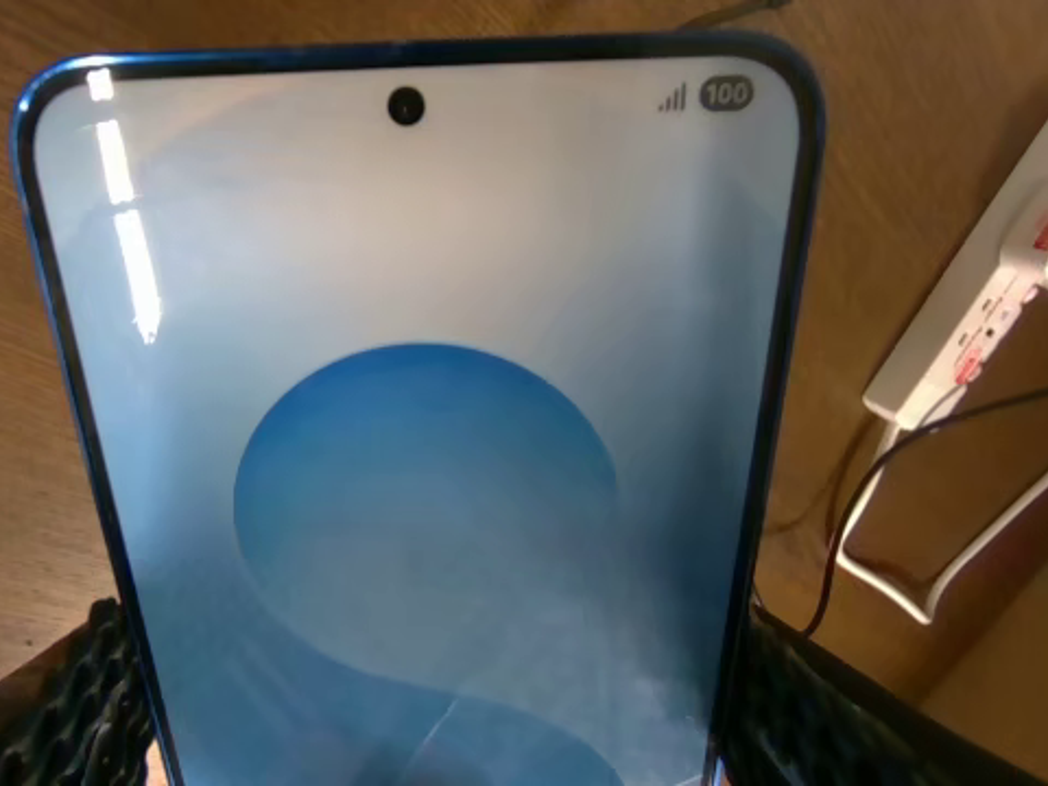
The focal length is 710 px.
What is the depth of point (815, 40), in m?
0.307
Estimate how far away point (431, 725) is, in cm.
9.0
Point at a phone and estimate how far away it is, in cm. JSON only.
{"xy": [424, 258], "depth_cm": 6.9}
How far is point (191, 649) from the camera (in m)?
0.086
